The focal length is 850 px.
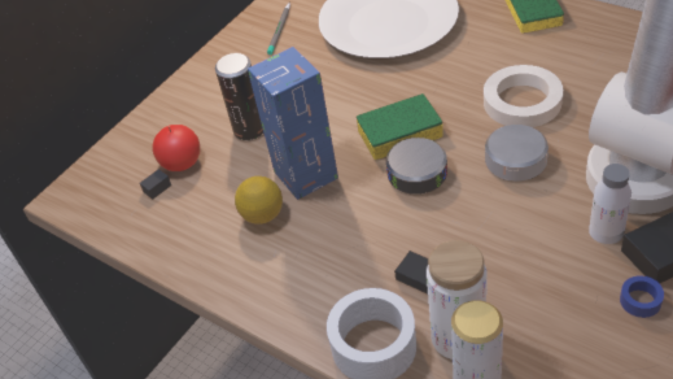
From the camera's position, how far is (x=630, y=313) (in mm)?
1016

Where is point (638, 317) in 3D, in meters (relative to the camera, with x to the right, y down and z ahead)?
(0.356, 0.151, 1.014)

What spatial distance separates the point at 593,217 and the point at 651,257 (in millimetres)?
87

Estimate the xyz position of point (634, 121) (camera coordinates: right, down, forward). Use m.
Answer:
(0.361, -0.082, 1.043)

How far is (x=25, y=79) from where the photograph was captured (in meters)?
1.313

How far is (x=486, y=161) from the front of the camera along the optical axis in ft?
3.920

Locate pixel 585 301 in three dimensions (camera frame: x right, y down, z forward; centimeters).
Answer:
(30.1, 13.6, 103.7)

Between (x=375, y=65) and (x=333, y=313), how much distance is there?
0.521 meters

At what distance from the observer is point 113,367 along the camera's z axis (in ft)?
5.772

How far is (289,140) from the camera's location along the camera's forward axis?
112.8 cm

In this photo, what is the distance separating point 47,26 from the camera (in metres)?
1.314

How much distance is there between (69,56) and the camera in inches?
54.00

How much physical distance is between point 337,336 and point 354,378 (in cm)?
5.5

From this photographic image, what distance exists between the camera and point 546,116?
4.074ft

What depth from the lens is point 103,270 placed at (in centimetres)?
162.5
